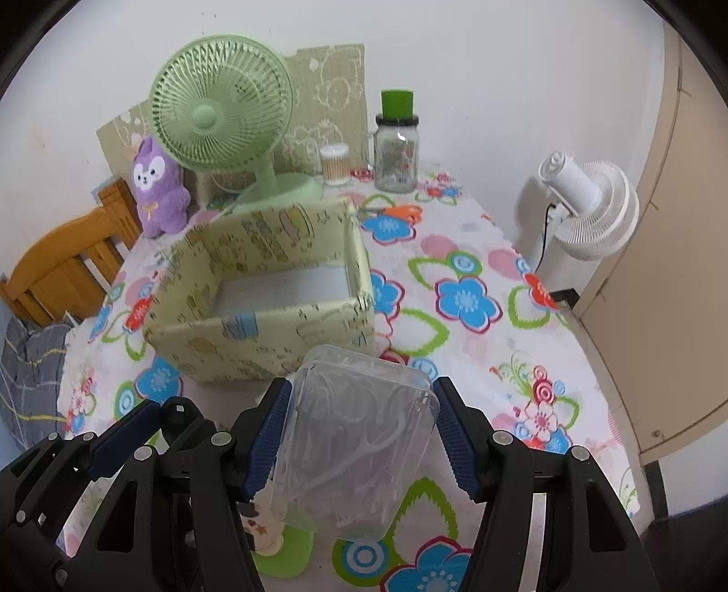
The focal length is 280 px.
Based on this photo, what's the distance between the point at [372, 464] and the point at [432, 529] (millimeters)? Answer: around 138 millimeters
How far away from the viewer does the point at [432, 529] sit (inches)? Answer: around 6.7 inches
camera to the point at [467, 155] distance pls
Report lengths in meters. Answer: around 0.568 meters
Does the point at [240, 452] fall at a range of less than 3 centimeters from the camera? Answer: no
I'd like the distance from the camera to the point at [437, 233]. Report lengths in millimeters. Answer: around 393 millimeters
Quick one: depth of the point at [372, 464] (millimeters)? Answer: around 105 millimeters
